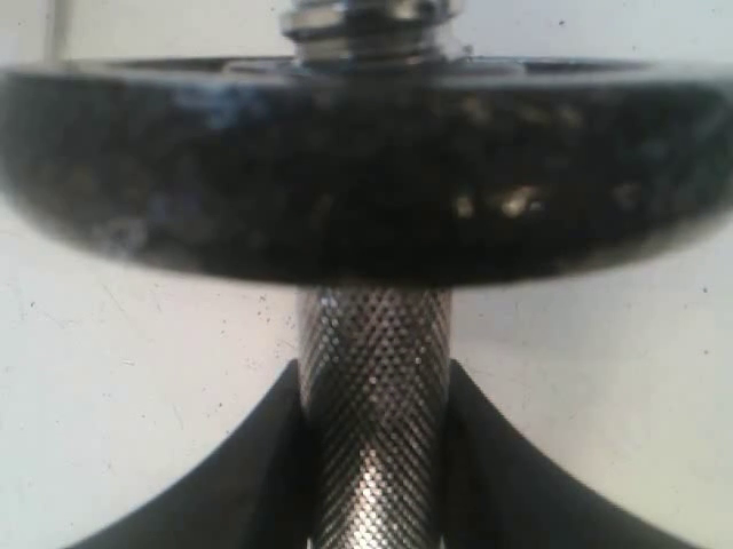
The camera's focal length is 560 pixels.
**Check the photo: how much farther is pixel (201, 413) than pixel (391, 516)?**
10.3 cm

**Depth-wise, pixel (157, 464) or pixel (702, 272): which comes first?**
Pixel (702, 272)

**How far apart, point to point, are pixel (391, 516) and pixel (649, 460)?**
10.3 cm

**I need to know which is nearer the camera, pixel (211, 437) or pixel (631, 296).**
Pixel (631, 296)

**Give me the depth of pixel (649, 460).**
15.7 cm

